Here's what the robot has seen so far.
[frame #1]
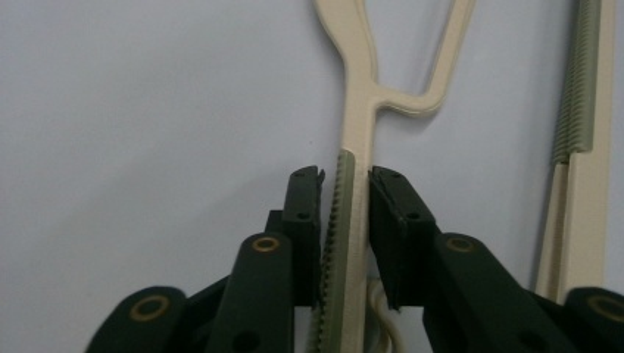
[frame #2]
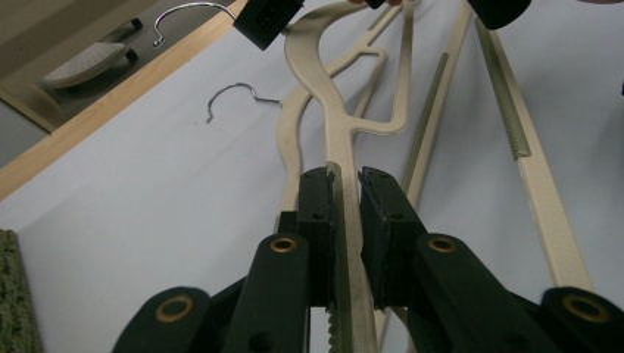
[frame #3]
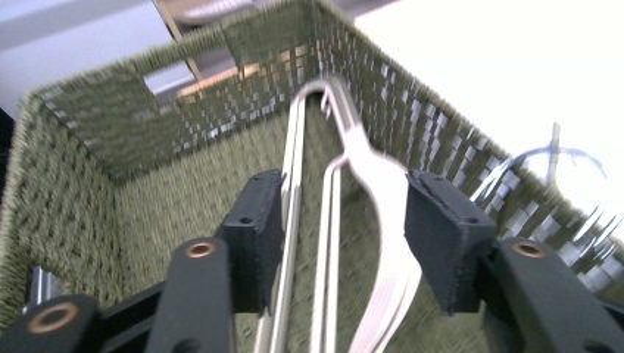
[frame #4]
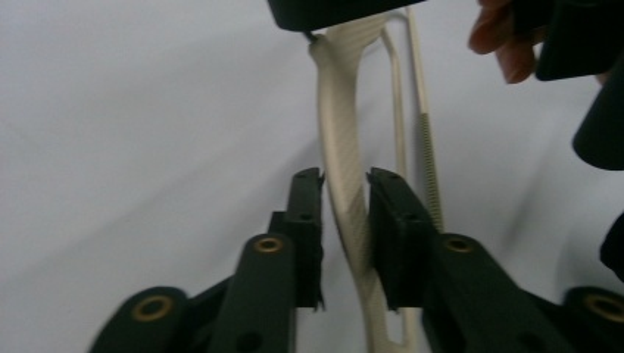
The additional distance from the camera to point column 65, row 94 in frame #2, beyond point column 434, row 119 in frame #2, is 138.4 centimetres.
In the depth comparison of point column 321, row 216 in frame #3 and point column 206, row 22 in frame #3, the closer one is point column 321, row 216 in frame #3.
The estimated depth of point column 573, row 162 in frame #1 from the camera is 11.2 centimetres.
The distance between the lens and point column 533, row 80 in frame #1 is 13.1 centimetres.
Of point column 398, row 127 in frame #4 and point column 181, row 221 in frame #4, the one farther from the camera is point column 398, row 127 in frame #4.
